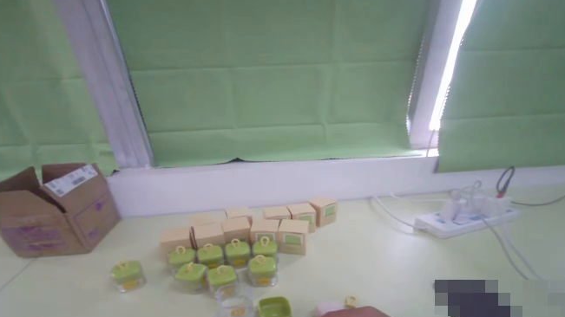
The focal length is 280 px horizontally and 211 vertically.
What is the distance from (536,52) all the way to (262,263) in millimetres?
860

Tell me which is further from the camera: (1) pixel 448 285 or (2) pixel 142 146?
(2) pixel 142 146

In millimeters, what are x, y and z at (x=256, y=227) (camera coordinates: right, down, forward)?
(-50, 173, 516)

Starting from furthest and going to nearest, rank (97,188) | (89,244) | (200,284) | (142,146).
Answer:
(142,146) > (97,188) > (89,244) > (200,284)

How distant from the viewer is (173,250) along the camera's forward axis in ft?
1.497

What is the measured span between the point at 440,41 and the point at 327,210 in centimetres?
57.6

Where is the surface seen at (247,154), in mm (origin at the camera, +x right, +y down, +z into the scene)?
(-96, -13, 765)

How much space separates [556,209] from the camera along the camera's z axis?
0.684 meters

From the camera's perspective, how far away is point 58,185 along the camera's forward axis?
1.670 feet

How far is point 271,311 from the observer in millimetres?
351

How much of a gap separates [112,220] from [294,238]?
0.459 m

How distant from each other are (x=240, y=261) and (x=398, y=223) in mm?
377

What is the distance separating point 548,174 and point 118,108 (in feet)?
3.615

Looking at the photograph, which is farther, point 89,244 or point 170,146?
point 170,146

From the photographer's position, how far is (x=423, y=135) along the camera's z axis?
82.0 centimetres

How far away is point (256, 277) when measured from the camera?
41.5 cm

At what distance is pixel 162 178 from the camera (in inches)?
27.53

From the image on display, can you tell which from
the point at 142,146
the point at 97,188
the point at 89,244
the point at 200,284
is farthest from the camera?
the point at 142,146

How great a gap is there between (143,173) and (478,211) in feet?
2.548

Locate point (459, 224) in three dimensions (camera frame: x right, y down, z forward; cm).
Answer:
(36.0, 18.2, 58.7)

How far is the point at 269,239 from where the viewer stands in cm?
48.5

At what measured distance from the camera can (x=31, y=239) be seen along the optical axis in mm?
502
